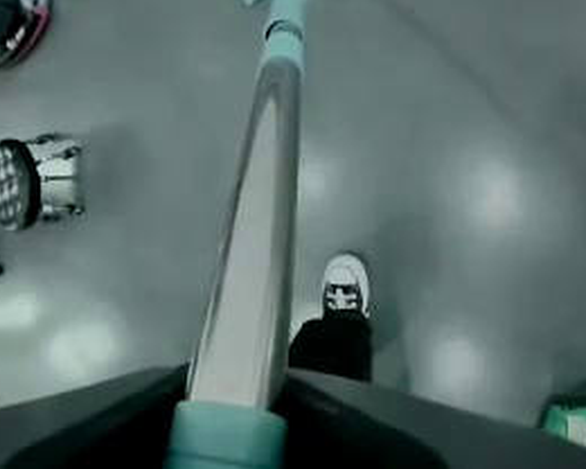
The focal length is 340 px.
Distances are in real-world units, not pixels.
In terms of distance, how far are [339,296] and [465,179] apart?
1.191ft

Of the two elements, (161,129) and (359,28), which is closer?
(359,28)

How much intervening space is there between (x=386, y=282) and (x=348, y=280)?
0.095 metres

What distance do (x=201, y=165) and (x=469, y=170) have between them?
645mm

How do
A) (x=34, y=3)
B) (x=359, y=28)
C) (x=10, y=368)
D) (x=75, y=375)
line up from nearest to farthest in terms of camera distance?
1. (x=359, y=28)
2. (x=34, y=3)
3. (x=75, y=375)
4. (x=10, y=368)

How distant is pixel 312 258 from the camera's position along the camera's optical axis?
0.828 m

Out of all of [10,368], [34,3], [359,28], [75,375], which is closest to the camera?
[359,28]

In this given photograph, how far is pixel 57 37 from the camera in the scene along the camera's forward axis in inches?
37.82

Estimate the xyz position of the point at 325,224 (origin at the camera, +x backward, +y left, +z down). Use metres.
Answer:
(-0.799, -0.076, -0.023)

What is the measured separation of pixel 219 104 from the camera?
0.816 meters

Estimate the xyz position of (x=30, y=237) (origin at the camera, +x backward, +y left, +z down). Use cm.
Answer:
(-126.7, 117.4, 4.1)

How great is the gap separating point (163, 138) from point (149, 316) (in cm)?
59.1

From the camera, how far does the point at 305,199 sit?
80.1 cm

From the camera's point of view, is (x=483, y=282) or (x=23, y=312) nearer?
(x=483, y=282)

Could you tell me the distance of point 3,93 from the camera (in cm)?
115.0

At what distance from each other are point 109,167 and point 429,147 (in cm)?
93.9

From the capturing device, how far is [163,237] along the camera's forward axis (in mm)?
974

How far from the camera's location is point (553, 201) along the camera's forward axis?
626 mm

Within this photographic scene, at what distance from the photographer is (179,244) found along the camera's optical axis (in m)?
0.959

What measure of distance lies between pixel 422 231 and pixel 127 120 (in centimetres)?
88.0

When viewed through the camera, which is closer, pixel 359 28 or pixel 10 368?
pixel 359 28

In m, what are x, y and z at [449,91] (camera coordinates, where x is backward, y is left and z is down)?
(-0.645, -0.328, -0.283)

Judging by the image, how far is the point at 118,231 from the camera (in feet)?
3.411
